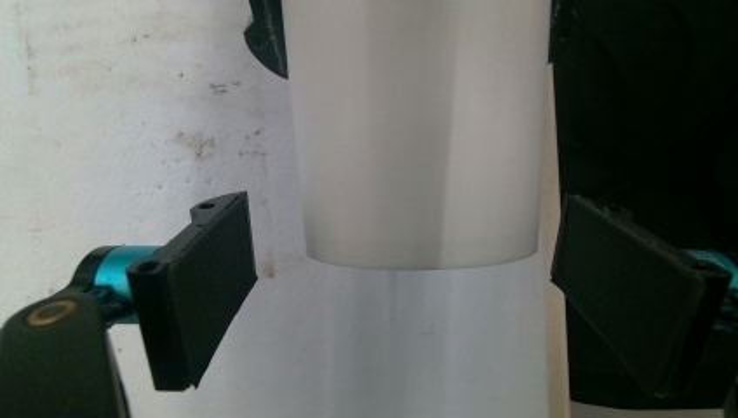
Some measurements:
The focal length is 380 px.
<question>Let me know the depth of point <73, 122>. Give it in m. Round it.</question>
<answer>0.19 m.</answer>
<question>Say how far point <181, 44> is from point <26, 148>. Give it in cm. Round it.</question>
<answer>10 cm.</answer>
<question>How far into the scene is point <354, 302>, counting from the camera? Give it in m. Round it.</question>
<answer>0.19 m.</answer>
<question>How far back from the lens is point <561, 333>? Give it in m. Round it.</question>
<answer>0.19 m.</answer>
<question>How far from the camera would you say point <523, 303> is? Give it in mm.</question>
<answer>192 mm.</answer>
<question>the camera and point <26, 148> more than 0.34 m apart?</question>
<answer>No.</answer>
